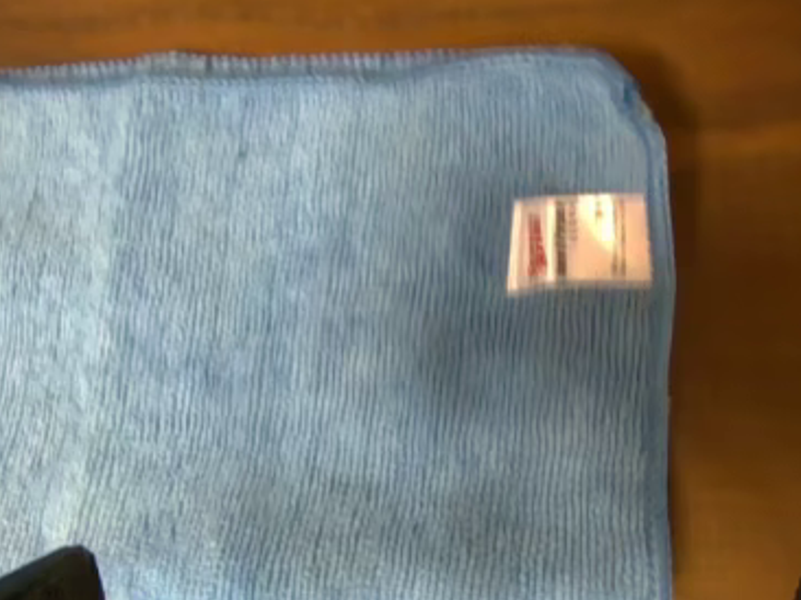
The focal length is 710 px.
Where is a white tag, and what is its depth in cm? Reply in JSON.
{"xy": [576, 233], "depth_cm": 16.5}
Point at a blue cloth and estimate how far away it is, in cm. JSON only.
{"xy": [145, 336], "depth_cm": 18.2}
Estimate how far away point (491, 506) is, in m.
0.16
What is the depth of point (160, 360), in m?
0.18
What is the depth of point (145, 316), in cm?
18.2
